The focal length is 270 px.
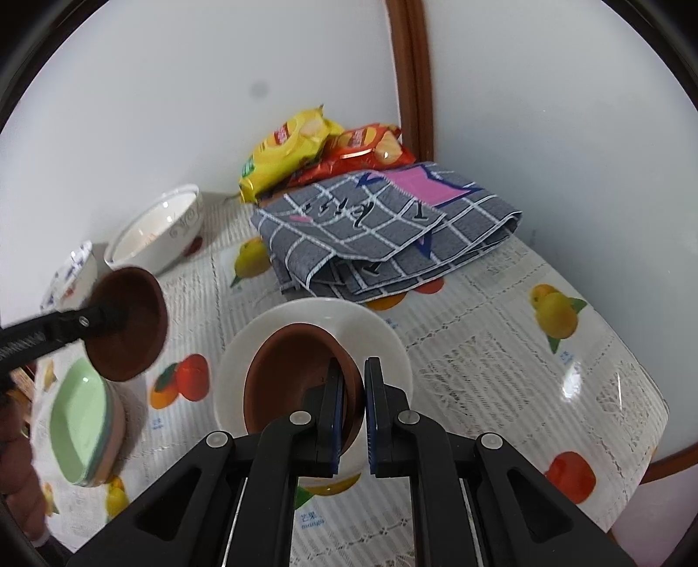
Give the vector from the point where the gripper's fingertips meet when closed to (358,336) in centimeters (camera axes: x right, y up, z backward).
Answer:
(0.1, 1.0, -4.8)

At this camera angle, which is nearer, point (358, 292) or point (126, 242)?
point (358, 292)

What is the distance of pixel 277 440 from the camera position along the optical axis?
66 mm

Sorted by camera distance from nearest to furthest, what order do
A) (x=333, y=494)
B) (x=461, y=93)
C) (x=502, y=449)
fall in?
(x=502, y=449) < (x=333, y=494) < (x=461, y=93)

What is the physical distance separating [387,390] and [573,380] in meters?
0.20

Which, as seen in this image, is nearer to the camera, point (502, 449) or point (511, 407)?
point (502, 449)

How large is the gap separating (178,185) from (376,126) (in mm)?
371

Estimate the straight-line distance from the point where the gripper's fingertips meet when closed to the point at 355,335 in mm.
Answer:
50

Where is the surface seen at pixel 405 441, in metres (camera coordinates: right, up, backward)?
(0.015, -0.043, -0.072)

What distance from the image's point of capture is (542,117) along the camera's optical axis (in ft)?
0.81

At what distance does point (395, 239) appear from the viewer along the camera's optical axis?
0.849 feet

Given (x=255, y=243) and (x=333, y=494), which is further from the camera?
(x=255, y=243)

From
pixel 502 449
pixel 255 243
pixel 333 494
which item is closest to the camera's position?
pixel 502 449

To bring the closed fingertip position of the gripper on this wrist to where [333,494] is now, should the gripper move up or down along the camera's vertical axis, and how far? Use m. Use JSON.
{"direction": "down", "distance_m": 0.099}

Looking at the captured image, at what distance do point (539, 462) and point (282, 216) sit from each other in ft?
1.10

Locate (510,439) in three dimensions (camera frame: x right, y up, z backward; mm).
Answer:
(114, -104, -153)

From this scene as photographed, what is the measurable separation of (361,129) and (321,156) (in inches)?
3.48

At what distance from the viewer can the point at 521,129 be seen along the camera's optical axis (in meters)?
0.29

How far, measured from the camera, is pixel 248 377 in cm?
11.9

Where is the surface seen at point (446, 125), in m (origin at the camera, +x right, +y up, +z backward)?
(0.186, 0.349, -0.443)

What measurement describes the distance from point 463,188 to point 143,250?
41.4 cm

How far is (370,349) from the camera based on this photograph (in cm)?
17.1

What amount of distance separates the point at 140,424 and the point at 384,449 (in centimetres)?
26.9

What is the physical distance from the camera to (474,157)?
425mm

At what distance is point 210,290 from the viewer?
0.29 metres

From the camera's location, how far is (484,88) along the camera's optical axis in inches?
12.08

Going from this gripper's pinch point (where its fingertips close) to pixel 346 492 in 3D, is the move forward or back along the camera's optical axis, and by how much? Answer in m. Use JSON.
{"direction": "forward", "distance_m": 0.019}
